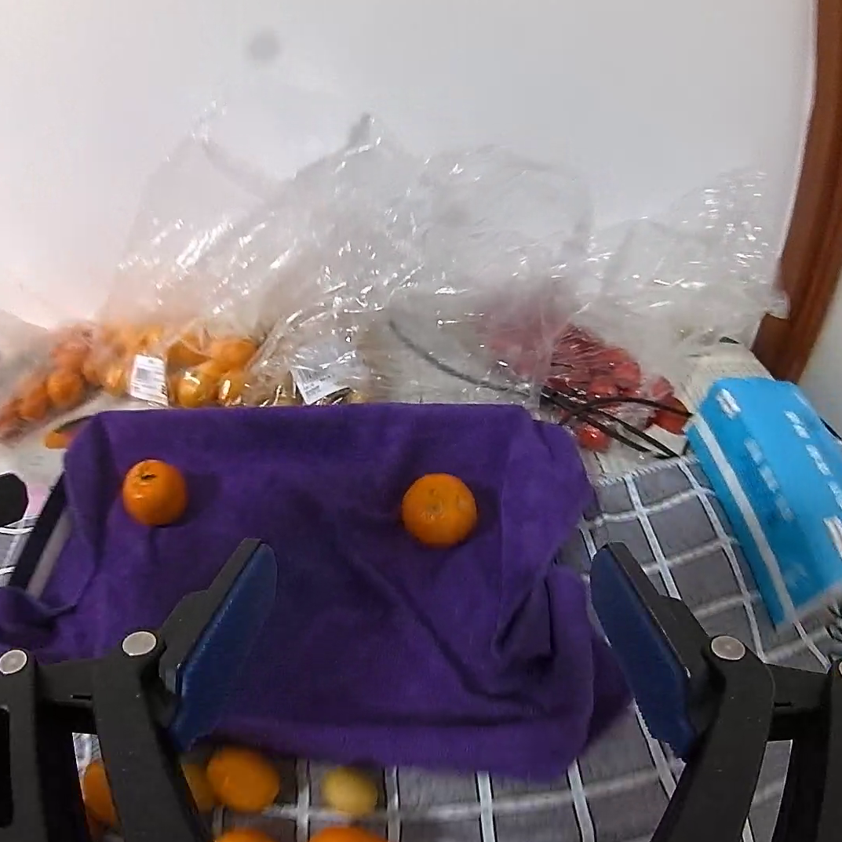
### If air were blown at the blue rectangular tissue pack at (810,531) from the photo's middle outward, which way would the blue rectangular tissue pack be pushed, left or right?
right

### Were the blue rectangular tissue pack exchanged with an item placed at the very middle of the picture, in which direction, left or right, would the item be carried?
right

